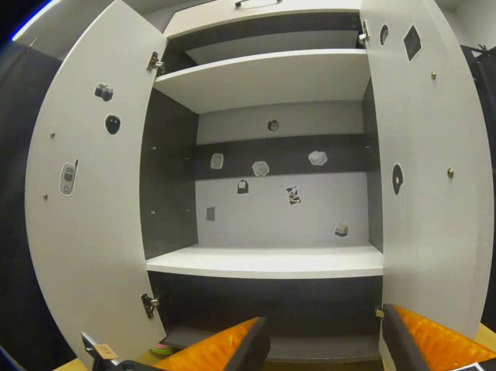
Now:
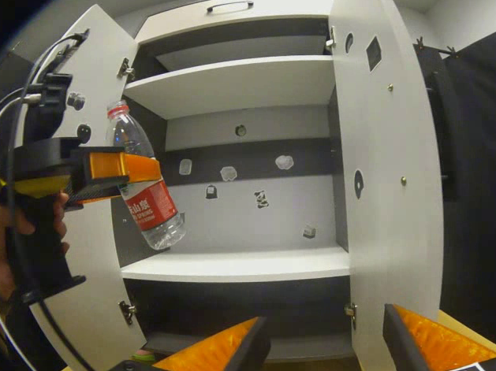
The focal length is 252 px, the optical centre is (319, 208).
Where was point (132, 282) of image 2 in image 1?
[157, 275]
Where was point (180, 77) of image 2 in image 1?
[210, 70]
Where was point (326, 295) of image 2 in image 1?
[357, 296]
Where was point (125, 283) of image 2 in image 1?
[149, 275]
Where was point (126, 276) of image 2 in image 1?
[151, 268]
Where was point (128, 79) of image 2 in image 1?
[158, 73]
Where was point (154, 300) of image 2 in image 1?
[179, 294]
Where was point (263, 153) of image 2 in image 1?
[296, 149]
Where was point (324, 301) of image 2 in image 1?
[354, 301]
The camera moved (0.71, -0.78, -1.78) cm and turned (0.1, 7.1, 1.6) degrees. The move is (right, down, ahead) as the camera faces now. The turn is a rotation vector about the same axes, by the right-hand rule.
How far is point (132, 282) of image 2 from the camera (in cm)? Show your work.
Match in image 1: (157, 275)
Lens distortion: too large to triangulate
Depth by eye ≈ 46.1 cm
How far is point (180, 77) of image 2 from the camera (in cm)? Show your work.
Match in image 1: (210, 70)
Lens distortion: too large to triangulate
Depth by eye ≈ 42.7 cm
